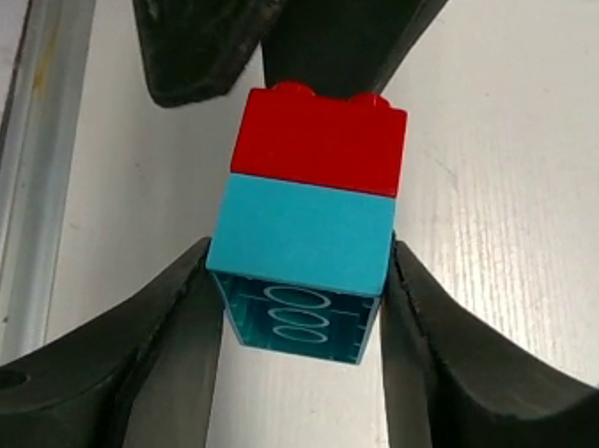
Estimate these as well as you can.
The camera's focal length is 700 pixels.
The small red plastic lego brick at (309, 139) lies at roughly 0.131 meters from the camera.
